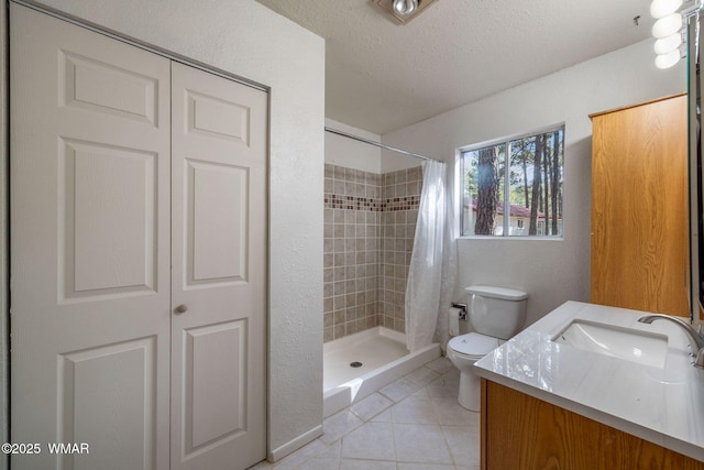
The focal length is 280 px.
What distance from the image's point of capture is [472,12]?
1.41 meters

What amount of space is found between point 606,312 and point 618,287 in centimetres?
18

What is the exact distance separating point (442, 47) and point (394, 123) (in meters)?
1.17

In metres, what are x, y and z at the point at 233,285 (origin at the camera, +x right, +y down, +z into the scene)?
(-0.56, 0.24, 1.33)

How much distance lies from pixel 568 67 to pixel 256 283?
7.82ft

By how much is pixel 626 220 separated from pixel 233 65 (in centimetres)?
209

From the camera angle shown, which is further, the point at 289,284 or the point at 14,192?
the point at 289,284

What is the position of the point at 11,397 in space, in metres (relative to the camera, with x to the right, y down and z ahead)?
(-1.10, 0.52, 0.90)

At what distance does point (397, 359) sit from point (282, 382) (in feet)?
4.60

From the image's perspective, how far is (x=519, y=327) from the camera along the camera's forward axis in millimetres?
2014

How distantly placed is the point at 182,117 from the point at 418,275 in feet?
6.52

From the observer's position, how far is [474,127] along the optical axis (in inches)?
91.9

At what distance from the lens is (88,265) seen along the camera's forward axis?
1013 millimetres

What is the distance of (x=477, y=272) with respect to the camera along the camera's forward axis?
7.64 ft

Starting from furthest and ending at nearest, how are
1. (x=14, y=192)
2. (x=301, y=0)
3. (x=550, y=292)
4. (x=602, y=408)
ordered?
1. (x=550, y=292)
2. (x=301, y=0)
3. (x=14, y=192)
4. (x=602, y=408)

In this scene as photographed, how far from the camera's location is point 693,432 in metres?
0.56

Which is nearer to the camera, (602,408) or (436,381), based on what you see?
(602,408)

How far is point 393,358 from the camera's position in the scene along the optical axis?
106 inches

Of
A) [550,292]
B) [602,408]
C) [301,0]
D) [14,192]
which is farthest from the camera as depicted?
[550,292]

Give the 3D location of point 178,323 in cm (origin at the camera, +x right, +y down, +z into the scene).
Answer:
(-74, 38, 119)

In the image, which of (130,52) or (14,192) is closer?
(14,192)

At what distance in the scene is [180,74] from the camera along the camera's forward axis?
1184 mm

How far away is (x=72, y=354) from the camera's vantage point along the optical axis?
99cm
